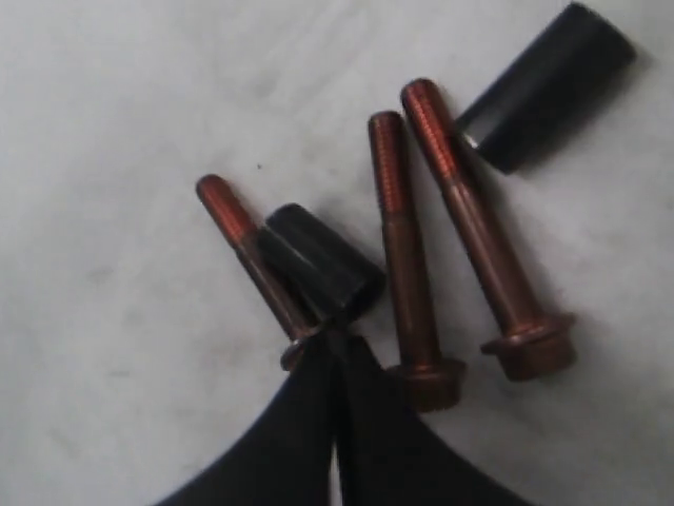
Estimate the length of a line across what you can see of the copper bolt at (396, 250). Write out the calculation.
Physical size ≈ 6.7 cm
Edges: (369, 141), (437, 409)
Size in the image = √((437 - 369)² + (409 - 141)²) = 276 px
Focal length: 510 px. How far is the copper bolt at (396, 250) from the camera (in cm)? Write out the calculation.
Distance = focal length · physical size / size in the image = 510 · 6.7 / 276 = 12.4 cm
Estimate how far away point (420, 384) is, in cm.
11.5
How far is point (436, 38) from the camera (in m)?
0.13
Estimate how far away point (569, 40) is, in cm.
10.2
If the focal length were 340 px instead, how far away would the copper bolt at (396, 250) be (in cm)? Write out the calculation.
Distance = focal length · physical size / size in the image = 340 · 6.7 / 276 = 8.3 cm
